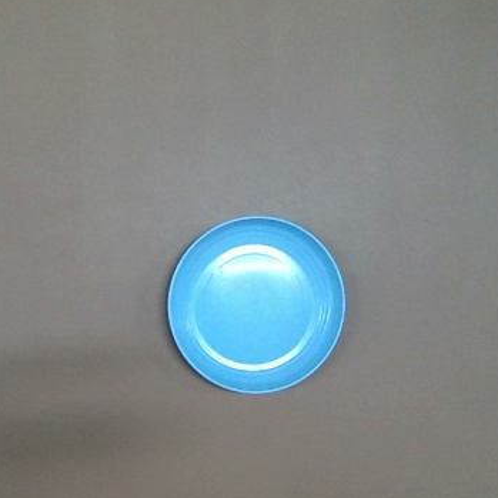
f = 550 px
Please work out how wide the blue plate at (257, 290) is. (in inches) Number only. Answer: 7.7
